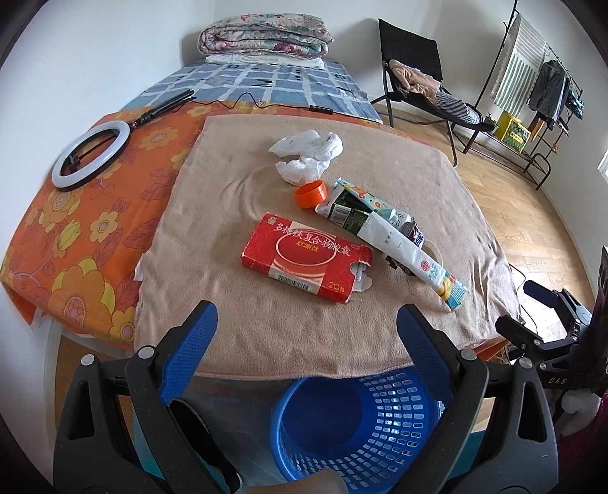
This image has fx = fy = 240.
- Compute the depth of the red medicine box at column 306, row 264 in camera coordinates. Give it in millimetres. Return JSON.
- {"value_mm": 266}
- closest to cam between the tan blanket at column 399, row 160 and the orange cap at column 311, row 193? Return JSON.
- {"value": "orange cap"}
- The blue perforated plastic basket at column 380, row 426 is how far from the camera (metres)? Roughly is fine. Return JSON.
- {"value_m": 0.35}
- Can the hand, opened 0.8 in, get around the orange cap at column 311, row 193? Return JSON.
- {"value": false}
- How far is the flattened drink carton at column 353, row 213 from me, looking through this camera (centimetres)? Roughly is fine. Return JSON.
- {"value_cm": 32}
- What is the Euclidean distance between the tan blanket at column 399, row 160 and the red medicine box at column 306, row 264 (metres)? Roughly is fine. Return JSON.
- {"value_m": 0.38}
